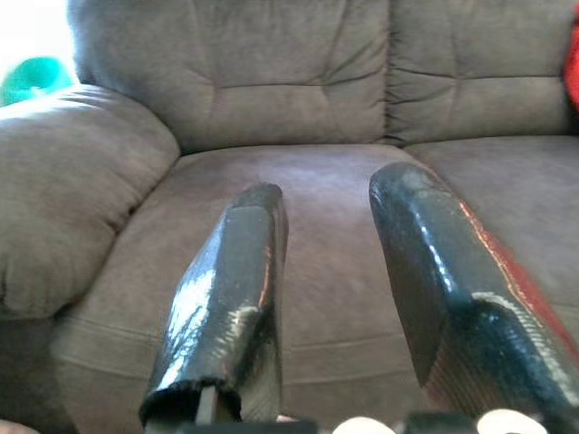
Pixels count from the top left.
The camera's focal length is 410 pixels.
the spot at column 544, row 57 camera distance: 33.2 in
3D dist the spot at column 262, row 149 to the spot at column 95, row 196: 14.4 in
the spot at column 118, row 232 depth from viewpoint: 19.8 in
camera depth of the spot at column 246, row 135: 32.1 in
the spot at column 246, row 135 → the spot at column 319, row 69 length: 8.0 in
